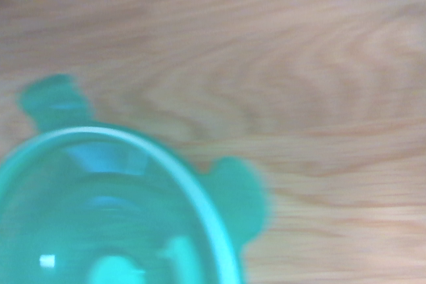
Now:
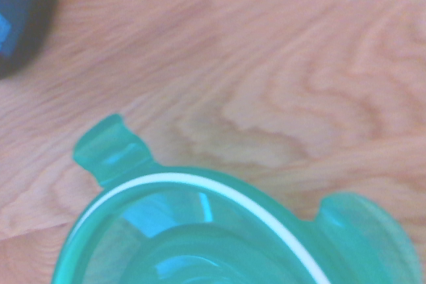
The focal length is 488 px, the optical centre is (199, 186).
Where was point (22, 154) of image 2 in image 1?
out of view
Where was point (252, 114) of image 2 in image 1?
[170, 101]
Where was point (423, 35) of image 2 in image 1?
[291, 72]
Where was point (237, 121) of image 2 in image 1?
[157, 103]
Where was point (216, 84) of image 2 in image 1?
[144, 72]
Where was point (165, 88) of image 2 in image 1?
[100, 65]
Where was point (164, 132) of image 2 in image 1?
[94, 100]
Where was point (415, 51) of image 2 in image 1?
[285, 81]
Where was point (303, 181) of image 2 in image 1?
[200, 155]
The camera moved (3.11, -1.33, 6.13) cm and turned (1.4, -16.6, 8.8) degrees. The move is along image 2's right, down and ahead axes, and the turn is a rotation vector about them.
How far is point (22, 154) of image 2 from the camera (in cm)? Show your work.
In image 1: out of view, so can't triangulate
Depth by eye: about 29.2 cm
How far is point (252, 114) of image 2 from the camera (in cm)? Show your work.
In image 1: (170, 101)
Lens distortion: small
Without the rotation = (170, 101) rotated by (-1.4, 16.6, -8.8) degrees = (301, 106)
Disparity in x = 301 - 252 = 49 px
Pixels from centre = 301 - 199 = 102 px
Depth = (focal length * move right - pixels from centre * move ahead) / disparity = (488 * 3.11 - 102 * 6.13) / 49 = (1517.68 - 625.26) / 49 = 892.42 / 49 = 18.2 cm
